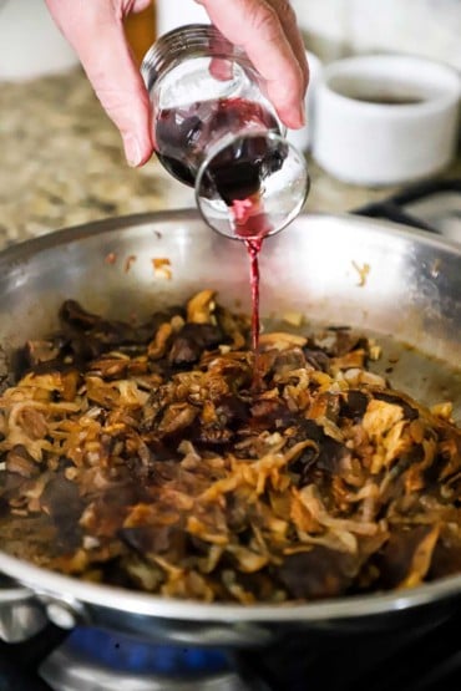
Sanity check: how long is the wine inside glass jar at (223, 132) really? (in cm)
9.5cm
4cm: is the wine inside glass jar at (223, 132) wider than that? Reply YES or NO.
YES
